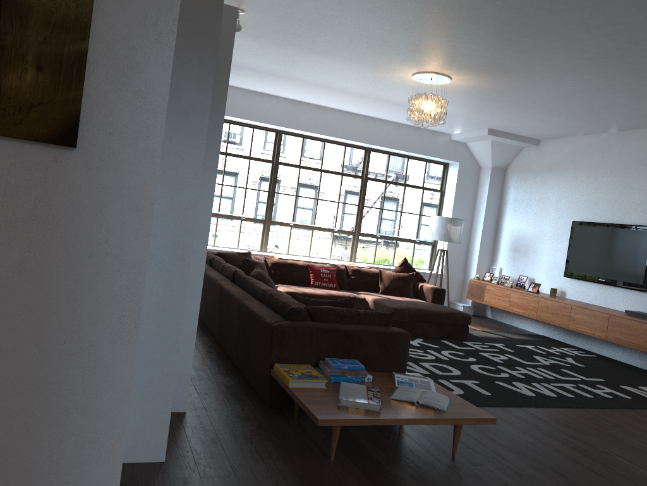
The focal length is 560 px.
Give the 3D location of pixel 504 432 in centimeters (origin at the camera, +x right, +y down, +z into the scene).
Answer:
(123, 128, 380)

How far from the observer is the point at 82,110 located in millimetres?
1274

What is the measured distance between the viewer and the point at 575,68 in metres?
5.27

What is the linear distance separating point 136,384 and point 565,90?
212 inches

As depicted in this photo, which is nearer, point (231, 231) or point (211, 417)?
point (211, 417)

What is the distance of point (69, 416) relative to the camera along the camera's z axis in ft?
4.34

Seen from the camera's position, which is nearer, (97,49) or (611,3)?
(97,49)

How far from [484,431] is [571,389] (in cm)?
193

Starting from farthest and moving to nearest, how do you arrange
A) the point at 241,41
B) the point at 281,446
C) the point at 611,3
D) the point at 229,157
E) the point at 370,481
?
the point at 229,157
the point at 241,41
the point at 611,3
the point at 281,446
the point at 370,481

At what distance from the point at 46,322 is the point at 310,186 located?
7.83 metres

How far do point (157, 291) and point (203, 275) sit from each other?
0.72 m

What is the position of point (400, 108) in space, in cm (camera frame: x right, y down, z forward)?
(111, -192, 803)

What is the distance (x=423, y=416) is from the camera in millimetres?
3050

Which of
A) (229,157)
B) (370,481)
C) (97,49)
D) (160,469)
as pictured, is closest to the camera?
(97,49)

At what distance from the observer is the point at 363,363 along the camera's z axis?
3833 millimetres

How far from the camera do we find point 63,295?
129 cm

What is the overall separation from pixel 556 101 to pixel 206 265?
14.7 ft

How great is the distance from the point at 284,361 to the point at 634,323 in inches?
190

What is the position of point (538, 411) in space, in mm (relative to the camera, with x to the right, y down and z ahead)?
(1691, 1322, 4416)

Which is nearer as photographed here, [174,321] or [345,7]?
[174,321]

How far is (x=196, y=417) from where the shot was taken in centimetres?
331

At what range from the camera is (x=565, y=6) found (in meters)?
3.98

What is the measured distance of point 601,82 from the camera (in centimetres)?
558
